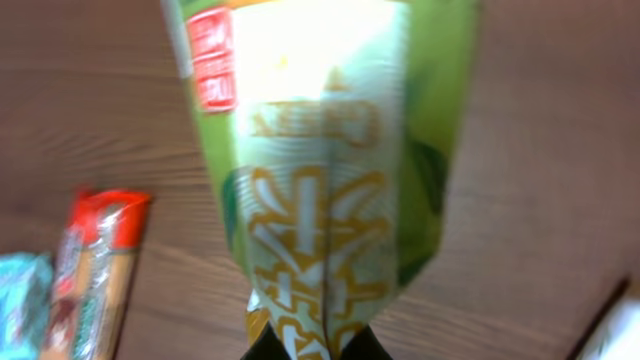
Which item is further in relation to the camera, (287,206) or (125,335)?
(125,335)

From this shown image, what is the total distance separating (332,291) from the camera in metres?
0.07

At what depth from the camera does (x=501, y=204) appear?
327 mm

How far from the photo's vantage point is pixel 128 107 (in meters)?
0.42

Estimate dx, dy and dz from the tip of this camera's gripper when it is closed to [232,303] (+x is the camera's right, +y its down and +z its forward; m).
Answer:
(-0.094, 0.105, 0.267)

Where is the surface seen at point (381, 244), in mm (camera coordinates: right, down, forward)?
(13, 14, 67)

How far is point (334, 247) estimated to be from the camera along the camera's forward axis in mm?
64

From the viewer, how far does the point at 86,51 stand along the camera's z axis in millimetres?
451

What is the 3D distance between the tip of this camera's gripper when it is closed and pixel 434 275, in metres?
0.27

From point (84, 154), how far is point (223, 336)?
29.9 cm

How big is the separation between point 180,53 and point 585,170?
483 millimetres

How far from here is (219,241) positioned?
37.5cm

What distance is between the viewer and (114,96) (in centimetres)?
43.1

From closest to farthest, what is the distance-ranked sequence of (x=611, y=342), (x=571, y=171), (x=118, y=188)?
1. (x=611, y=342)
2. (x=571, y=171)
3. (x=118, y=188)

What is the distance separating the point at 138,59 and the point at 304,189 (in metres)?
0.47

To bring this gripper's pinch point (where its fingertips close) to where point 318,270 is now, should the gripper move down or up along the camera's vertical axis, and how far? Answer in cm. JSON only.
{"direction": "up", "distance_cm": 1.7}

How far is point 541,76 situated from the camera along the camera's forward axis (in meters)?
0.34

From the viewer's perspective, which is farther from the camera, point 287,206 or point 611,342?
point 611,342

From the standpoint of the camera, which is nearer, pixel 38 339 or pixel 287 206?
pixel 287 206

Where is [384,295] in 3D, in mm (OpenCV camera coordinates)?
(15, 25, 70)

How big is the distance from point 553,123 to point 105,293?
515mm

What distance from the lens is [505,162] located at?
333 mm

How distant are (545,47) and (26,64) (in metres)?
0.68

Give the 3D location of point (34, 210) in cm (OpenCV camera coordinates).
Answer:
(-37.6, 4.3, 42.7)

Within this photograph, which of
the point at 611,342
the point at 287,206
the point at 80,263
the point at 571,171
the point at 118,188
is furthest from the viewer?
the point at 118,188

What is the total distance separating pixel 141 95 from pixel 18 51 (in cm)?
22.7

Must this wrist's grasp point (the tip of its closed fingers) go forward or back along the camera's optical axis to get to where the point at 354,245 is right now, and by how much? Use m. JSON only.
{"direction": "back", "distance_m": 0.030}
